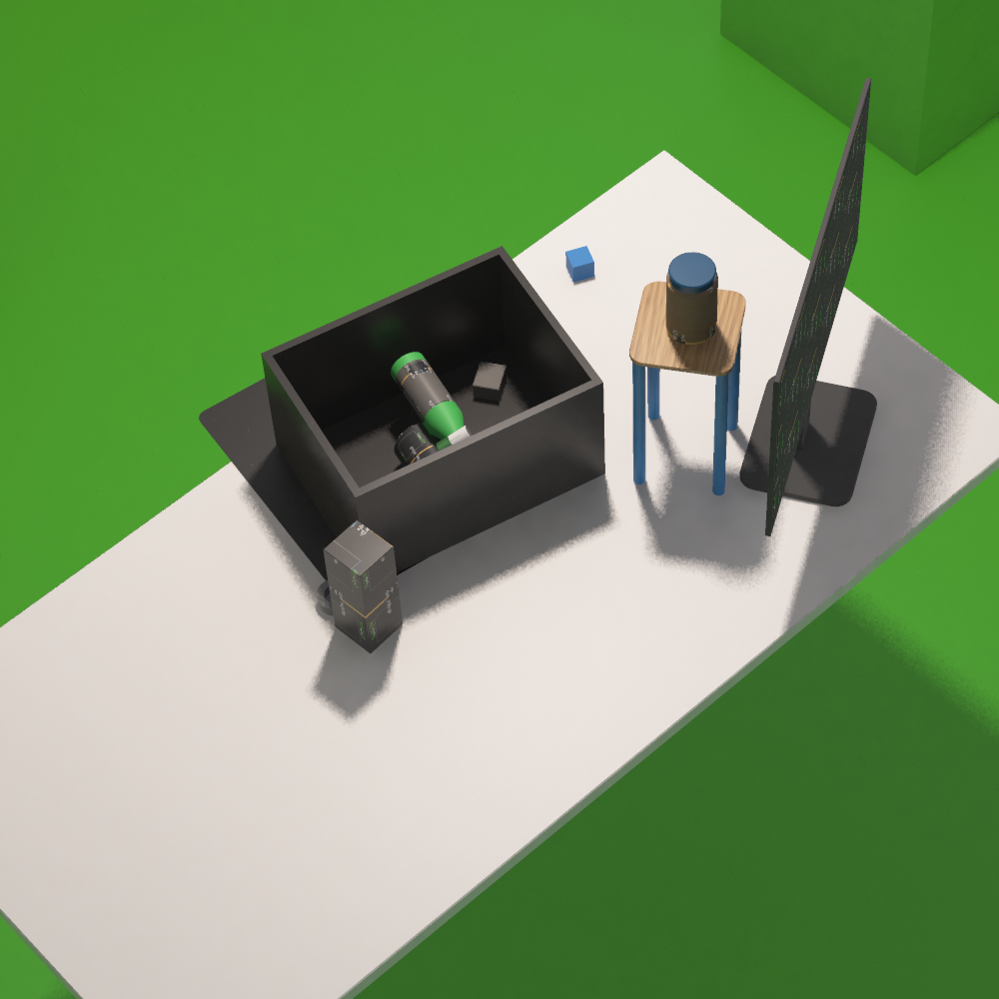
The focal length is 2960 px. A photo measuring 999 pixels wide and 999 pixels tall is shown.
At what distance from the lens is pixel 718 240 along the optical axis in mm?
4679

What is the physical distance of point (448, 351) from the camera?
4.50m

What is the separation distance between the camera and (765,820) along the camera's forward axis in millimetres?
5074

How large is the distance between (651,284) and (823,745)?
4.011 ft

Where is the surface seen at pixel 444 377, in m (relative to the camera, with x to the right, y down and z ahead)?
(-0.085, -0.187, 4.535)

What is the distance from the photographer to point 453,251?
19.213ft

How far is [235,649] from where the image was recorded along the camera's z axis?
4.26 meters

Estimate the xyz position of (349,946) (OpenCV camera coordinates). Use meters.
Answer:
(-0.202, 0.599, 3.975)

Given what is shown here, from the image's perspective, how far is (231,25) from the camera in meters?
6.25

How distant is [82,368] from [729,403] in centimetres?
174.9

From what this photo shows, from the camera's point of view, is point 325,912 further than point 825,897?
No

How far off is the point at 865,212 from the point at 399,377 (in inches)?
69.18

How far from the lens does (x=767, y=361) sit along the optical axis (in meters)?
4.53

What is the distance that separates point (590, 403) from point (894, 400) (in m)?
0.51

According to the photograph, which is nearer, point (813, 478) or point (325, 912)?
point (325, 912)

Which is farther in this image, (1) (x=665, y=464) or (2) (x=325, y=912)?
(1) (x=665, y=464)

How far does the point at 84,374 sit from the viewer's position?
18.738 ft
